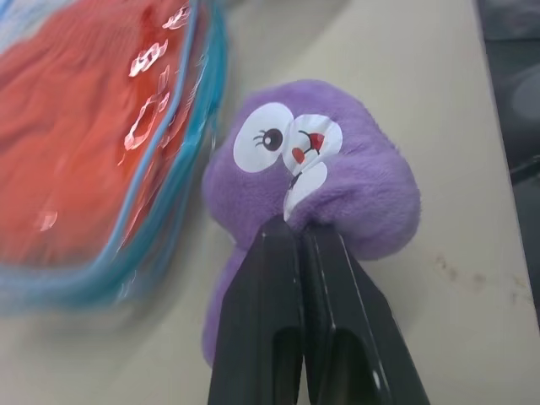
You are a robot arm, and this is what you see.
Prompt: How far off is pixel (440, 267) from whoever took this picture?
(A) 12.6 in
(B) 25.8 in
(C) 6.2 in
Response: (C) 6.2 in

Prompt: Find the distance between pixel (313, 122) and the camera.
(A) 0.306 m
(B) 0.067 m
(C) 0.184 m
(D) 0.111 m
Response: (D) 0.111 m

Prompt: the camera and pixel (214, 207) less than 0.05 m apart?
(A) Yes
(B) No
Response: (B) No

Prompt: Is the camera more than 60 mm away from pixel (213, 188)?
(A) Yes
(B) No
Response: (A) Yes

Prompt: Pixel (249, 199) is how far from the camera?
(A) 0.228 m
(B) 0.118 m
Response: (B) 0.118 m

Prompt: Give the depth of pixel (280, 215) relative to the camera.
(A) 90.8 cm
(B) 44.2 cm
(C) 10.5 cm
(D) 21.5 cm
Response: (C) 10.5 cm

